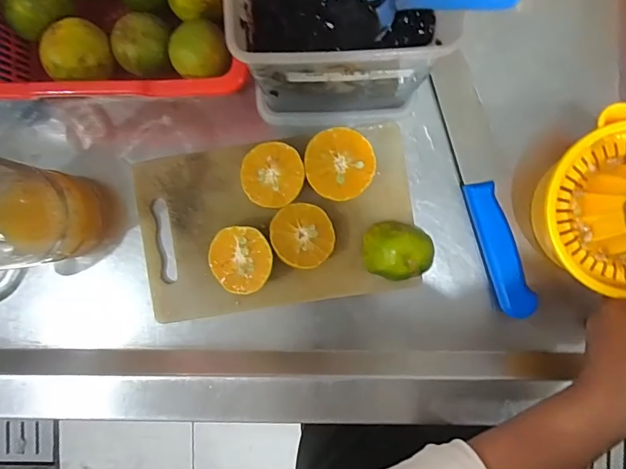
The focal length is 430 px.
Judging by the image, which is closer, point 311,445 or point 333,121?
point 333,121

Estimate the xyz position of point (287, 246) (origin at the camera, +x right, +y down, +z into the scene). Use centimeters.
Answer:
(-2.2, 1.0, 35.3)

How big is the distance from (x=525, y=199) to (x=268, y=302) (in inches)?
9.83

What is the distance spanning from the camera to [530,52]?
0.383 meters

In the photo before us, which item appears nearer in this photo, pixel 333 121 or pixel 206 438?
pixel 333 121

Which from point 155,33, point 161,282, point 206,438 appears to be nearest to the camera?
point 155,33

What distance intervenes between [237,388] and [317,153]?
219 mm

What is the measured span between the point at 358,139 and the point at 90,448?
146.0 centimetres

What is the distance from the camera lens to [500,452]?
27.5 centimetres

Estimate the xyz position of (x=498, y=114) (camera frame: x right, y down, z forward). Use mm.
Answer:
(165, -107, 387)

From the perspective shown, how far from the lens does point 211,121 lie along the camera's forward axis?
391 millimetres

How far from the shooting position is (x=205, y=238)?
38.8 centimetres

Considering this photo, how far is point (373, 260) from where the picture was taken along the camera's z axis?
1.200 ft

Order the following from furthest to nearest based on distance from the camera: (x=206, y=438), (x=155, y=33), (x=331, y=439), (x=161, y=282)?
(x=206, y=438)
(x=331, y=439)
(x=161, y=282)
(x=155, y=33)

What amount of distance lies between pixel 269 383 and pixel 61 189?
0.765 feet

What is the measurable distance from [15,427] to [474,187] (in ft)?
5.429

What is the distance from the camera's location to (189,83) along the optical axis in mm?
304

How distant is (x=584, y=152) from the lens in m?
0.350

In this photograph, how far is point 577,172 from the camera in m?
0.350

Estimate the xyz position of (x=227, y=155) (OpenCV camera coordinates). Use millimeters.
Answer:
(-78, -71, 386)

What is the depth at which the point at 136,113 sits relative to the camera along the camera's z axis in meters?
0.391

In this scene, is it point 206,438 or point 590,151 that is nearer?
point 590,151
